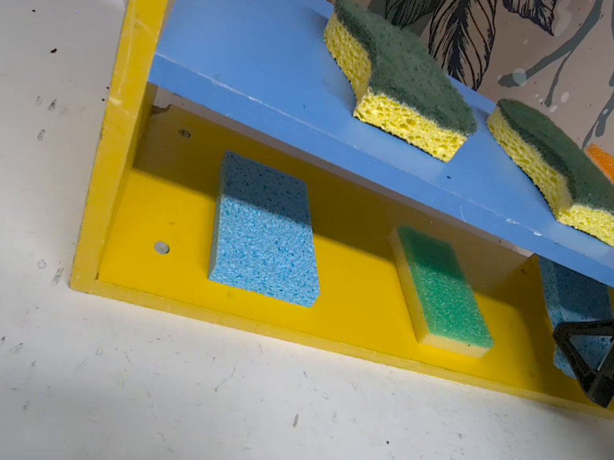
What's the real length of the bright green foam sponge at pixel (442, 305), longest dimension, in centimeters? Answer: 11.6 cm
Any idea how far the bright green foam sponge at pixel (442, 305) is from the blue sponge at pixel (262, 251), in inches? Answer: 6.3 in
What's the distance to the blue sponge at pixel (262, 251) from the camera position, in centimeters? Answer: 29.3 cm
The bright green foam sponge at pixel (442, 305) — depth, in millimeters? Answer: 350 mm
